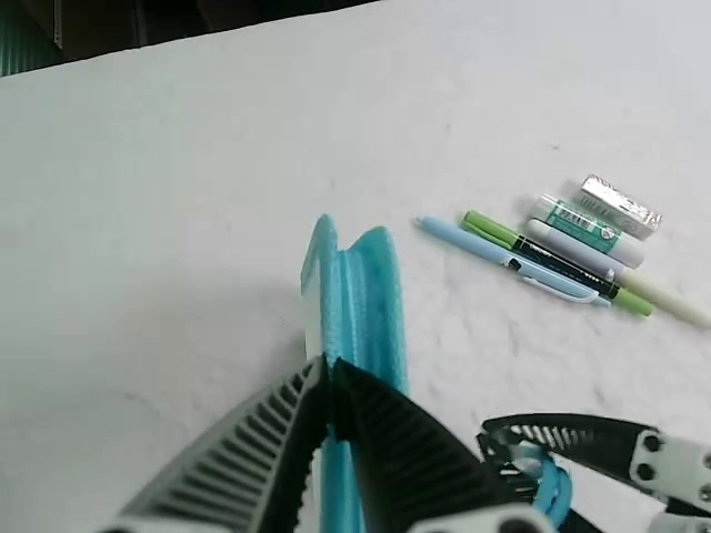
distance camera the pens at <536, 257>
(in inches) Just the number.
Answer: 13.9
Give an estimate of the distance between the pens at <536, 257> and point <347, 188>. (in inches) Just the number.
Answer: 5.8
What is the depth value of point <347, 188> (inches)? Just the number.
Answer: 15.1
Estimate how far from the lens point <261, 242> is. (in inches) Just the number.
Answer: 14.5
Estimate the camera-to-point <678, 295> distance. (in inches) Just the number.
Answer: 13.7
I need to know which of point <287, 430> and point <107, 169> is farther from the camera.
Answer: point <107, 169>
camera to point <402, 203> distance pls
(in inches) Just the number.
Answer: 14.9
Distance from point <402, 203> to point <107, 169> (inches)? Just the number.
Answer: 9.1
